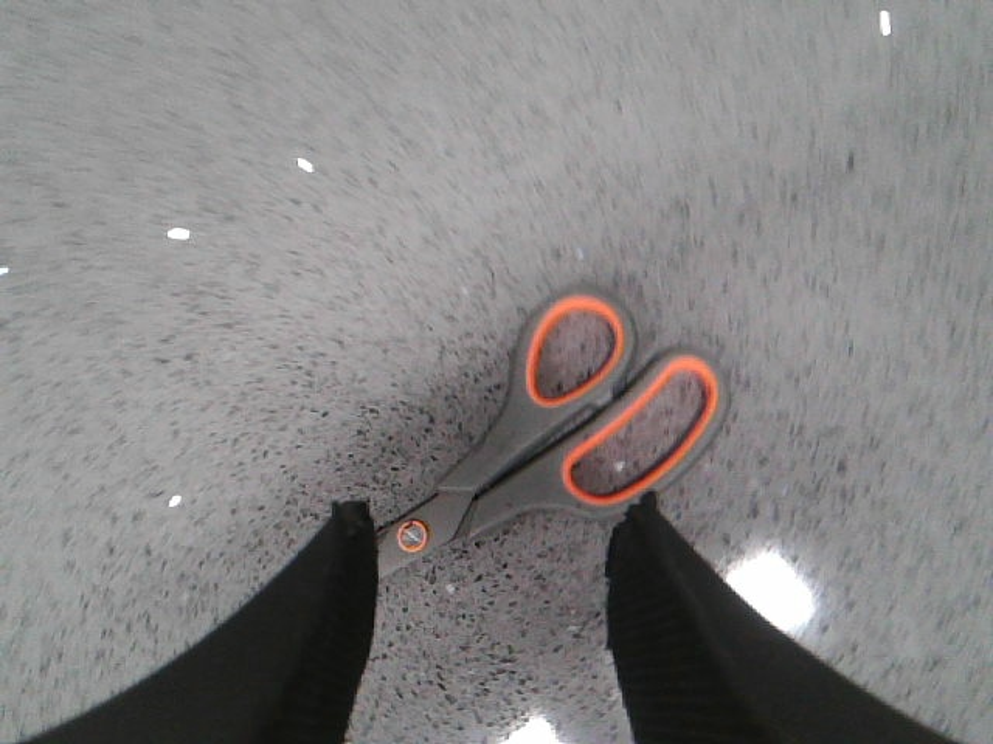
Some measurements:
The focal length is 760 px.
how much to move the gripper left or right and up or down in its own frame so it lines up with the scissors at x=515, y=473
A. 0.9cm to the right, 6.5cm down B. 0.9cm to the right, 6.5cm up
A.

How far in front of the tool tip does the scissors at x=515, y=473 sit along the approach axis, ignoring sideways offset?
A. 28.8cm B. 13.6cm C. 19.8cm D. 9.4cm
B.

